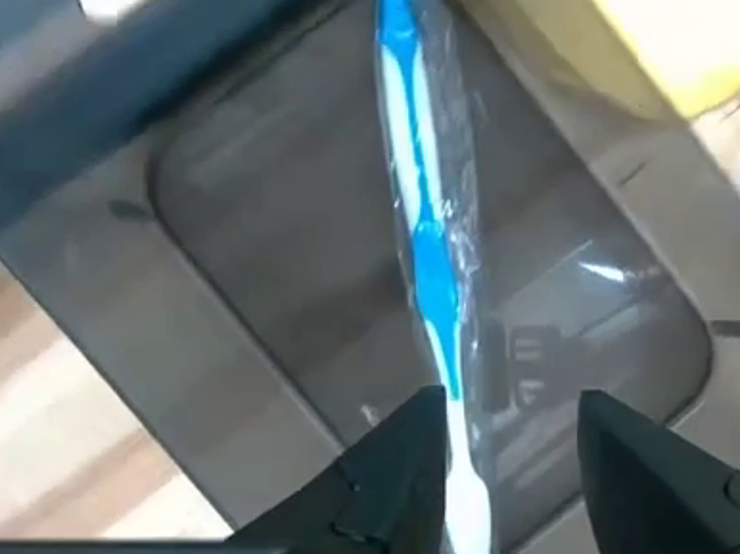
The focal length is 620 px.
Say whether the blue toothbrush at 405,77 is left of the gripper. Yes.
tell me up or down in the wrist image to point at the blue toothbrush at 405,77 Up.
how far forward along the approach axis is the blue toothbrush at 405,77 relative to the finger tips
I need it in centimeters. 10.3 centimetres.
